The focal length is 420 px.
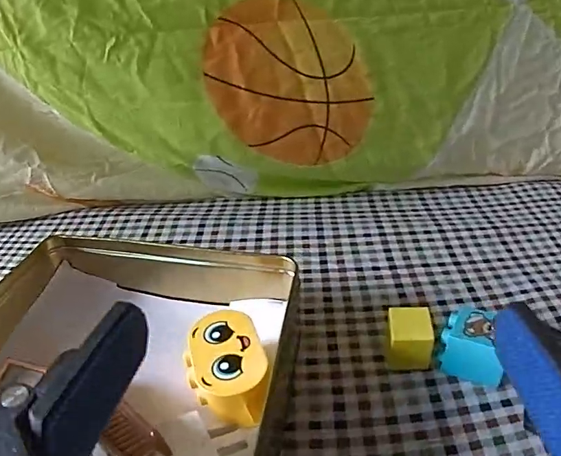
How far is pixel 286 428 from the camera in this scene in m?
0.21

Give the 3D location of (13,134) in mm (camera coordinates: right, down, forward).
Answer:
(-284, -89, 371)

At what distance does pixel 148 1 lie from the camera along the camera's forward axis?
308mm

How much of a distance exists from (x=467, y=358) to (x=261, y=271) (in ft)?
0.45

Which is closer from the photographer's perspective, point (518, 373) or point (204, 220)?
point (518, 373)

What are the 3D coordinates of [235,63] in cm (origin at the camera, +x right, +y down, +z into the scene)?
(-4.1, -14.1, 34.2)

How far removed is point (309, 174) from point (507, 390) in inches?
10.66

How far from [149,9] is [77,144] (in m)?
0.16

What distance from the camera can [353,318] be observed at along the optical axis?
0.28 meters

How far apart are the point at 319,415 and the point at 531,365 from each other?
5.91 inches

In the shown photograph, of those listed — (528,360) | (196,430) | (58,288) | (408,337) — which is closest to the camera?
(528,360)

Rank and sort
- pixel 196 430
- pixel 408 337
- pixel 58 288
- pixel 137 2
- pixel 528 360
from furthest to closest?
pixel 137 2, pixel 58 288, pixel 408 337, pixel 196 430, pixel 528 360

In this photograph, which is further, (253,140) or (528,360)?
(253,140)

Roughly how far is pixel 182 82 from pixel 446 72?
0.25m

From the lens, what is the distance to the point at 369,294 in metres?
0.30

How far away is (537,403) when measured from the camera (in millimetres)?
79

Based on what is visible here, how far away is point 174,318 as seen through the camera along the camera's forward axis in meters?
0.28

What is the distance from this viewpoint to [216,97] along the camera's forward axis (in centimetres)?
35.4

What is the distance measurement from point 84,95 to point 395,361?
1.125 feet

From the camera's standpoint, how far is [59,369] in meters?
0.08

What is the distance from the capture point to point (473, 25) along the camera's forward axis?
0.34 metres

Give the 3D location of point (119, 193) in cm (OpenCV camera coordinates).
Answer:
(-17.3, -3.4, 42.7)

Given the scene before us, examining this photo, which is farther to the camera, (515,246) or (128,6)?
(515,246)
